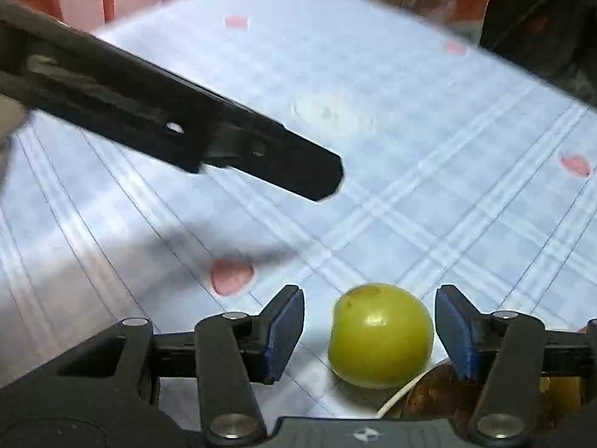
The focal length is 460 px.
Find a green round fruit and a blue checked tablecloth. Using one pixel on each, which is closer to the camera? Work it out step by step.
Green round fruit: at (380, 336), depth ≈ 15.1 cm
Blue checked tablecloth: at (492, 177), depth ≈ 29.5 cm
Comparison: 15.1 < 29.5
Closer to the camera: green round fruit
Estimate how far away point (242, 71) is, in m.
0.370
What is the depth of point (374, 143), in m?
0.311
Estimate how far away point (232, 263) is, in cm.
23.5
